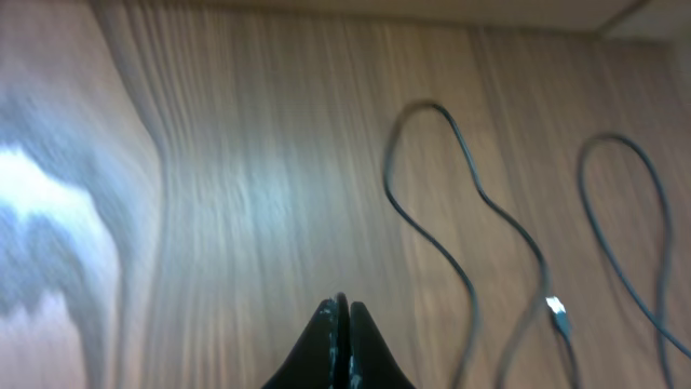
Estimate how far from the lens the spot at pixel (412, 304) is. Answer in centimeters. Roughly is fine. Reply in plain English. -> The estimated depth of the spot at pixel (412, 304) from the camera is 26 centimeters.
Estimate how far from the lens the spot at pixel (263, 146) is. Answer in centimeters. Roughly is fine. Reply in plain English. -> Relative to the camera, the spot at pixel (263, 146) sits at a depth of 27 centimeters.
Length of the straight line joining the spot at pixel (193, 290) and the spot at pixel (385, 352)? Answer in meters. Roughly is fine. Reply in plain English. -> The vector from the spot at pixel (193, 290) to the spot at pixel (385, 352) has a length of 0.20 meters.
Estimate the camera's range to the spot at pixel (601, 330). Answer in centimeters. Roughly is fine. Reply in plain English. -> The spot at pixel (601, 330) is at a depth of 30 centimeters.
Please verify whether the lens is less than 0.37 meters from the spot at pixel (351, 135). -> yes
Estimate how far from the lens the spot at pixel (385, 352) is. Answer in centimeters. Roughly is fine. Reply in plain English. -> From where the picture was taken, the spot at pixel (385, 352) is about 7 centimeters away.
